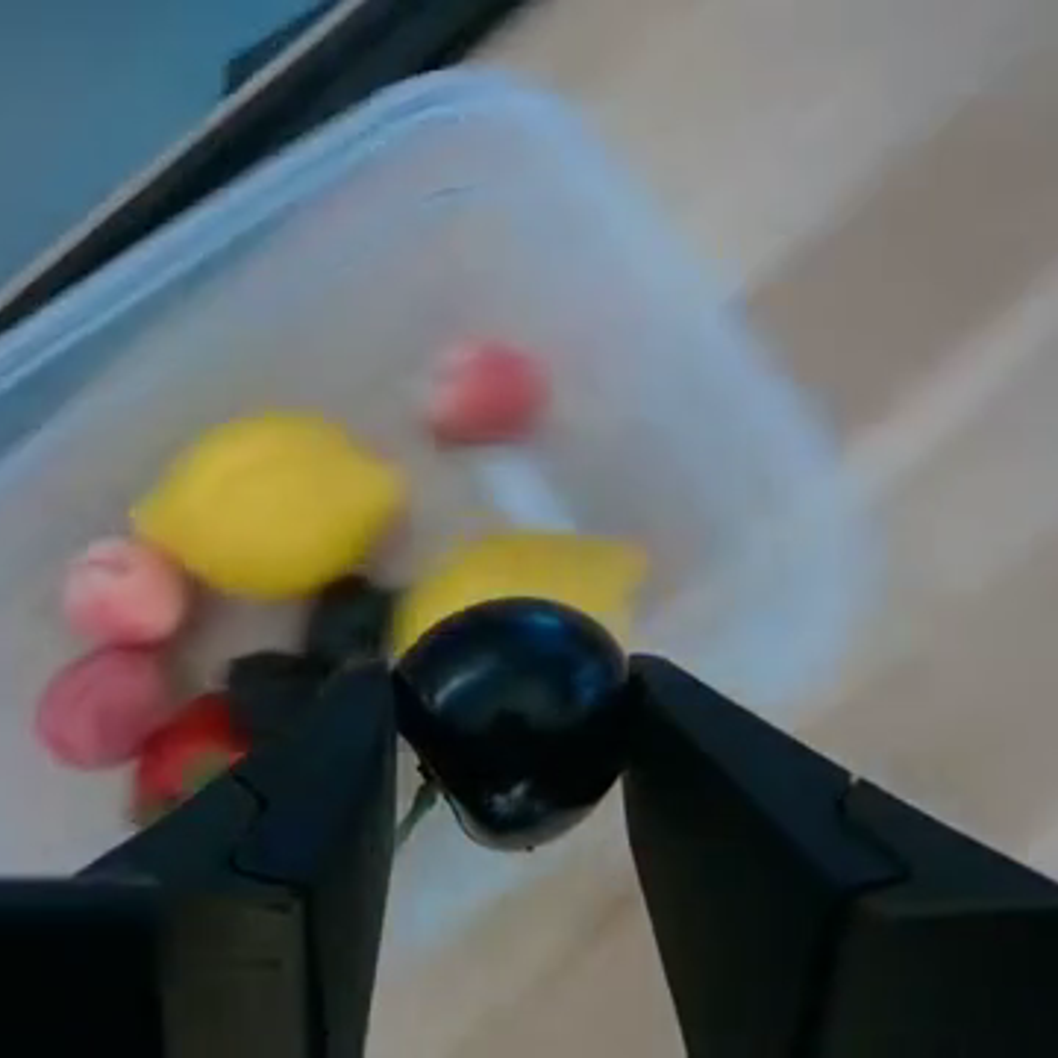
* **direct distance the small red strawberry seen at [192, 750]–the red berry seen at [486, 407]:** 11.1 cm.
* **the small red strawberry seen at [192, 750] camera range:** 21.9 cm.
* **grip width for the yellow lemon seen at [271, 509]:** 4.7 cm.
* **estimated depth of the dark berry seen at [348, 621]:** 22.4 cm.
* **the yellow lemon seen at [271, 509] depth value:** 21.6 cm.
